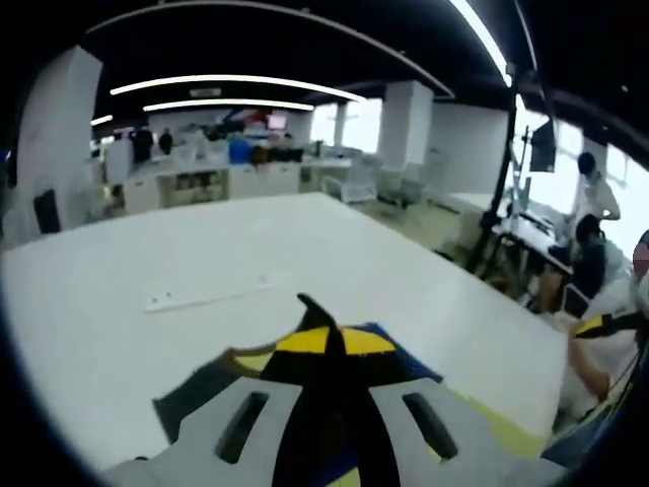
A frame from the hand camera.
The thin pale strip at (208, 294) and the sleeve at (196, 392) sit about 20.0 cm from each other.
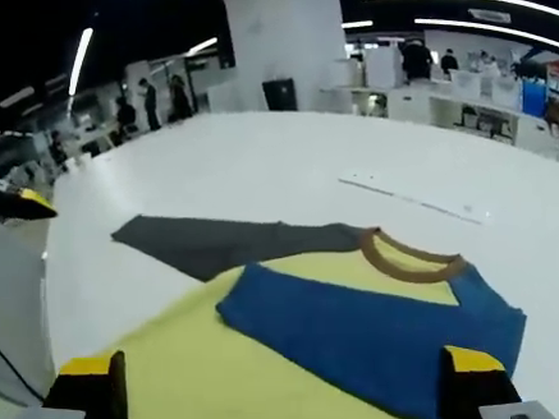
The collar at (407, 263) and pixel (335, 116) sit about 94.2 cm from each other.
